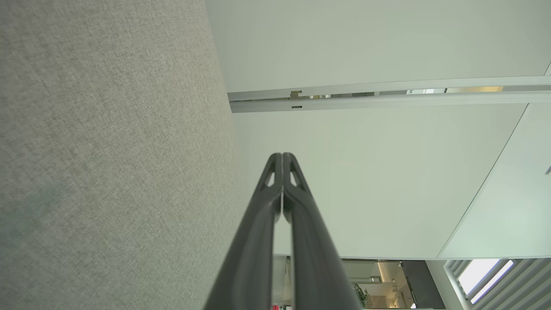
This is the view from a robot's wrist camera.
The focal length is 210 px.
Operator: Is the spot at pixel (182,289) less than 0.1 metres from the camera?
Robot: no
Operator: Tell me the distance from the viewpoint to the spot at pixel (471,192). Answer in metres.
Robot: Approximately 0.883 metres.
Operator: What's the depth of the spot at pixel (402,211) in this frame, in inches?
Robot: The spot at pixel (402,211) sits about 38.5 inches away.
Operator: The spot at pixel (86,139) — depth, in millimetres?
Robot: 133 millimetres or so.
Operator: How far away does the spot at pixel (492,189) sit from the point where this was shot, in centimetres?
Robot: Close to 87.2 centimetres.
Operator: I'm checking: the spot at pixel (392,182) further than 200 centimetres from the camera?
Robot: no
